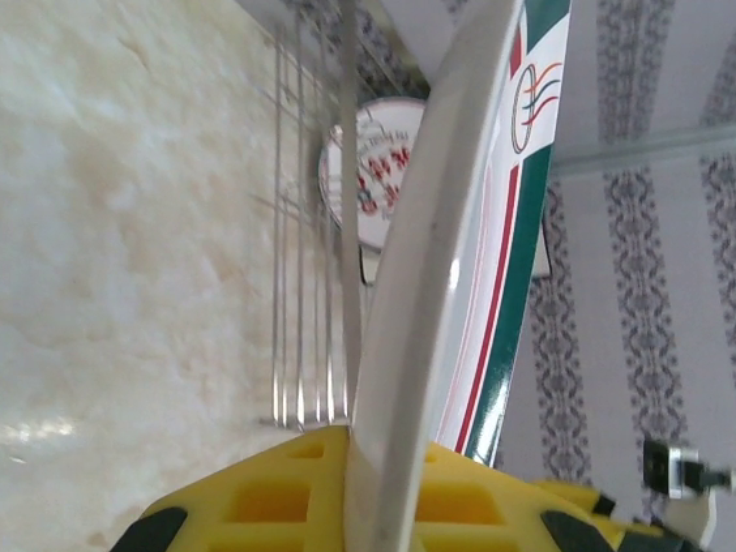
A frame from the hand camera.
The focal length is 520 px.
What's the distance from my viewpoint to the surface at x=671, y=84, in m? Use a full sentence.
From the lens, the surface at x=671, y=84 is about 0.644 m away.
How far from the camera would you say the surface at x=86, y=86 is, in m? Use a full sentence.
Looking through the camera, the surface at x=86, y=86 is about 0.306 m away.
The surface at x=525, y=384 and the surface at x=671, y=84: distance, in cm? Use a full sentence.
The actual distance between the surface at x=525, y=384 and the surface at x=671, y=84 is close to 47.8 cm.
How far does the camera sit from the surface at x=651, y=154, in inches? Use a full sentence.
The surface at x=651, y=154 is at a depth of 31.4 in.
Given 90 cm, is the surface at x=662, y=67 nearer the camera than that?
yes
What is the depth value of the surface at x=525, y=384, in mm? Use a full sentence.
Seen from the camera, the surface at x=525, y=384 lies at a depth of 838 mm.
